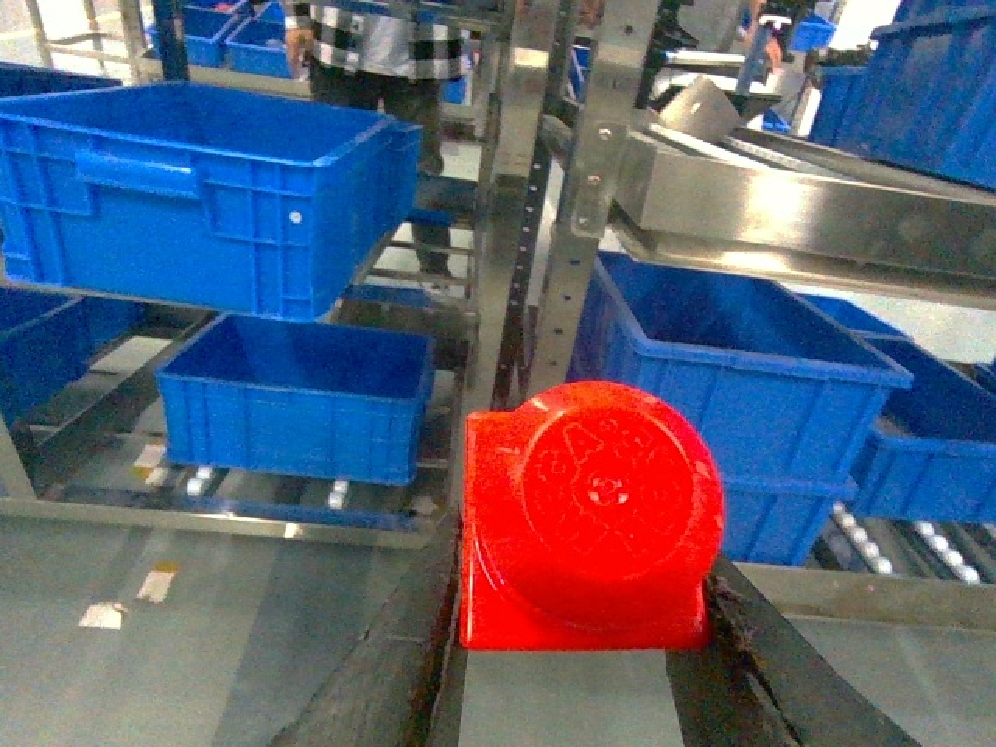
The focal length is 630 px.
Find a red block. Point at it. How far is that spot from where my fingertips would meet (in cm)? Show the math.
Where the fingertips would meet: at (560, 529), depth ≈ 10.1 cm
Red block: at (593, 522), depth ≈ 6.7 cm
Ahead = object depth - fingertip depth = 6.7 - 10.1 = -3.4 cm
Right of the fingertips ≈ 0.1 cm
Down from the fingertips ≈ -0.8 cm
Total distance = √(ahead² + right² + down²) = √((-3.4)² + 0.1² + (-0.8)²) = 3.5 cm
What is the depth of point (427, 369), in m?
1.14
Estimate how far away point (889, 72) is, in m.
0.89
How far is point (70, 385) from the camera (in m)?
1.35
